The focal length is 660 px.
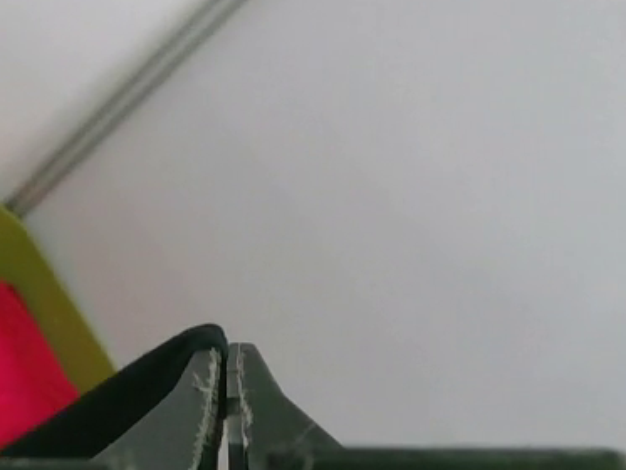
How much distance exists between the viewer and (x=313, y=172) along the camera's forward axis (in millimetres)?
807

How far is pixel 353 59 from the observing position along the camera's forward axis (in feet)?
2.622

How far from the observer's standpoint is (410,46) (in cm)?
78.2

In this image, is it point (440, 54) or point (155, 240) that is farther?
point (155, 240)

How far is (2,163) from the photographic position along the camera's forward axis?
0.825 m

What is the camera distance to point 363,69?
79.6cm

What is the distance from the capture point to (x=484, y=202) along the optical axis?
2.483 ft

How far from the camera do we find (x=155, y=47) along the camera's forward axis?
83.6 centimetres

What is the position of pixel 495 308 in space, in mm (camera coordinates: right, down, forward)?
(201, 82, 751)

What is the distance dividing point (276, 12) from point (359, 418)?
505mm

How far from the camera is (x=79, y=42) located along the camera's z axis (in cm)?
73.3

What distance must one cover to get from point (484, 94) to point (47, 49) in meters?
0.485

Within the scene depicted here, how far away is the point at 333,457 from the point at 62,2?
0.728 meters

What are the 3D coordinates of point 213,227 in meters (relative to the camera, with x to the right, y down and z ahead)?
(-0.127, -0.009, 0.838)

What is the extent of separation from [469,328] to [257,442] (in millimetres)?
701

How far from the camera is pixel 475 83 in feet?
2.502

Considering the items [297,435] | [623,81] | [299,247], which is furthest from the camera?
[299,247]

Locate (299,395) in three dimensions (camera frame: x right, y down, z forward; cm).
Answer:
(-1.7, 19.7, 80.5)

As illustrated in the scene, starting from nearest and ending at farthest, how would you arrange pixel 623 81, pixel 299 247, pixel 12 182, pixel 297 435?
pixel 297 435 → pixel 623 81 → pixel 299 247 → pixel 12 182

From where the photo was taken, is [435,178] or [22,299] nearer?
[435,178]

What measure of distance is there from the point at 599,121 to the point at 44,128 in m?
0.648

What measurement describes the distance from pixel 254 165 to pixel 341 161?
4.35 inches

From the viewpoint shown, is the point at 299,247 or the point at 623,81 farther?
the point at 299,247
